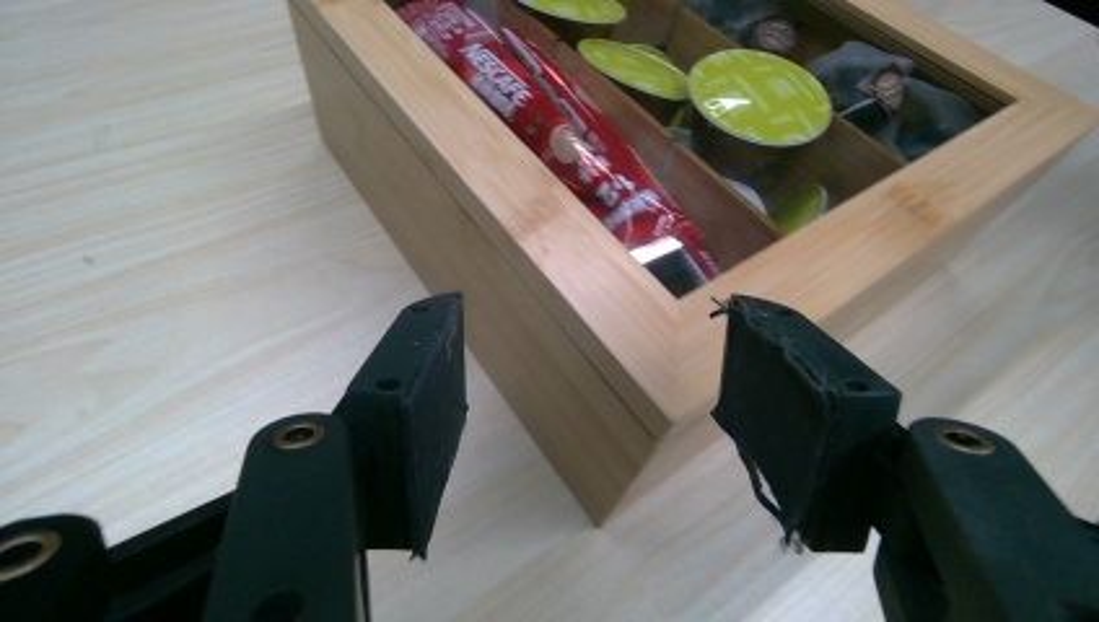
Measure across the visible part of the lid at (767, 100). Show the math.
Actual size ≈ 5.3 cm
Endpoints: (689, 74), (827, 120)
Size in pixels = √((827 − 689)² + (120 − 74)²) = 145 px
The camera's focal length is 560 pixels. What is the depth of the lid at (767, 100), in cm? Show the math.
Depth = focal length × actual size ÷ size in pixels = 560 × 5.3 ÷ 145 = 20.5 cm
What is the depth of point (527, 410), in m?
0.198
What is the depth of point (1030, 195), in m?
0.323
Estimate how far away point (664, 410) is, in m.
0.121
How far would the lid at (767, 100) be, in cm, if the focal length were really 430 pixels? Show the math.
Depth = focal length × actual size ÷ size in pixels = 430 × 5.3 ÷ 145 = 15.7 cm
